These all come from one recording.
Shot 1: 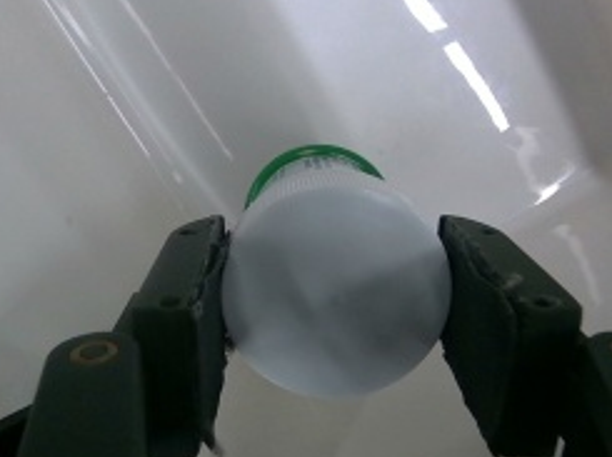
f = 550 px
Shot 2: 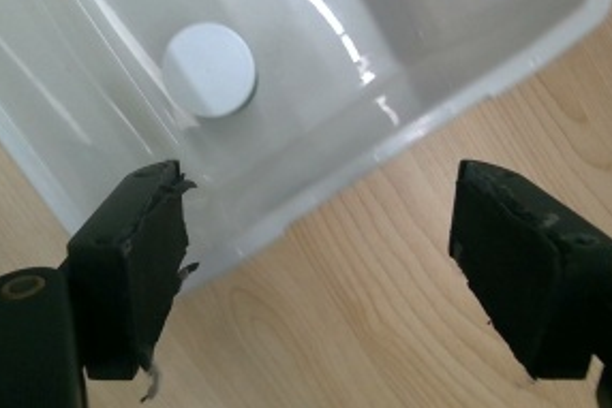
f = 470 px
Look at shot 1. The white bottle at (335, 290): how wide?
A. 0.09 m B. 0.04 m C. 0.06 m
B
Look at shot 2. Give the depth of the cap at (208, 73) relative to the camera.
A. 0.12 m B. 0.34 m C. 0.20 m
C
